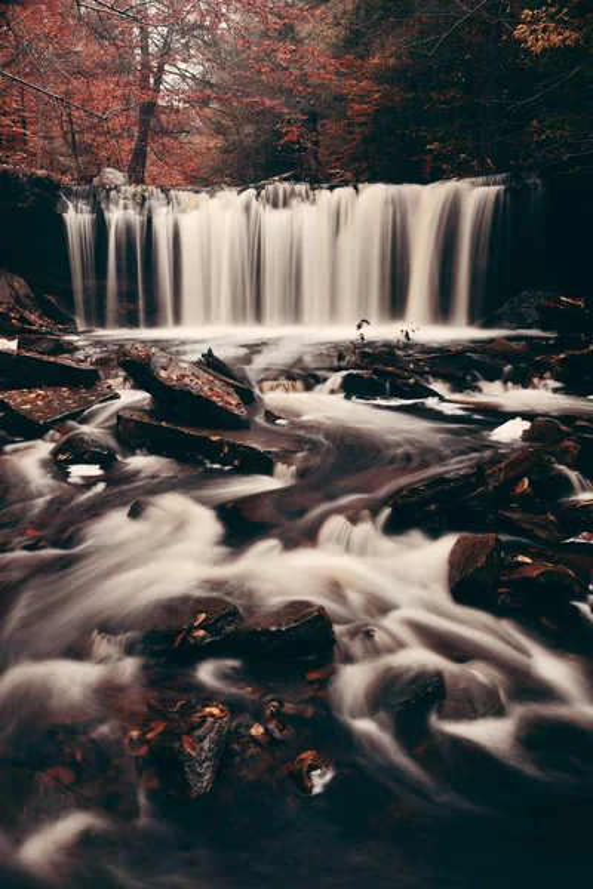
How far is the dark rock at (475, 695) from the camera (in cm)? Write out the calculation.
Edge pixels: (438, 706), (505, 706)
Real size ≈ 37.8 cm
Size in the image = 505 - 438 = 67 px
Focal length ≈ 560 px
Distance = focal length · real size / size in the image = 560 · 37.8 / 67 = 315.9 cm
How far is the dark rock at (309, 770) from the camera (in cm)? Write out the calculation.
Edge pixels: (296, 756), (325, 788)
Real size ≈ 20.7 cm
Size in the image = √((325 - 296)² + (788 - 756)²) = 43 px
Distance = focal length · real size / size in the image = 560 · 20.7 / 43 = 269.6 cm
